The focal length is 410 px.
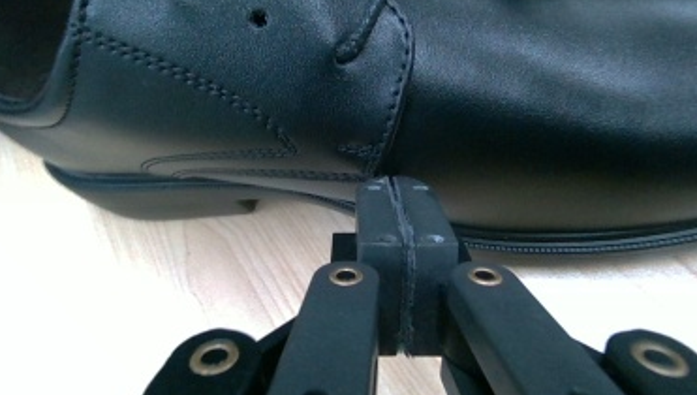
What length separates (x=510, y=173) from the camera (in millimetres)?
107

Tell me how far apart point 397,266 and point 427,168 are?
0.103 feet

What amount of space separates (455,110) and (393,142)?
0.053ft

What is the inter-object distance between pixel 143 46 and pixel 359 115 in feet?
0.165

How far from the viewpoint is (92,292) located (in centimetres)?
17.7

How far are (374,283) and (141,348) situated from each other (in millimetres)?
131

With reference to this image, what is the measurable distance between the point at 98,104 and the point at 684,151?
134mm

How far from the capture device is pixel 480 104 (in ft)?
0.297

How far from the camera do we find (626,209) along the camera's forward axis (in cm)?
9.7

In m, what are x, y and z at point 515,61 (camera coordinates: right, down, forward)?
(0.038, -0.031, 0.090)

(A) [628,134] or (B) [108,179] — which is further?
(B) [108,179]

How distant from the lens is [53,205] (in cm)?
20.6

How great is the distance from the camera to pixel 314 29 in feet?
0.297

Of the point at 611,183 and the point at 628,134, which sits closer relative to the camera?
the point at 628,134

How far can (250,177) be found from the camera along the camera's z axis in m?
0.138

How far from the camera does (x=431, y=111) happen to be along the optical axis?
3.66 inches

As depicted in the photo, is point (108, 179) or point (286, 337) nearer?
point (286, 337)

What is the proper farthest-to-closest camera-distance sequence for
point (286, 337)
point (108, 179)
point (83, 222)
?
point (83, 222)
point (108, 179)
point (286, 337)

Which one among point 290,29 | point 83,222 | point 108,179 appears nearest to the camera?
point 290,29

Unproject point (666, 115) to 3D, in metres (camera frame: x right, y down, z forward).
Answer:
(0.069, -0.018, 0.086)

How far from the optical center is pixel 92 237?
190mm

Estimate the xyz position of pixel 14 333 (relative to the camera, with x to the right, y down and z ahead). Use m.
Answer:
(-0.144, 0.059, 0.179)

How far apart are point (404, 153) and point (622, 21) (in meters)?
0.059
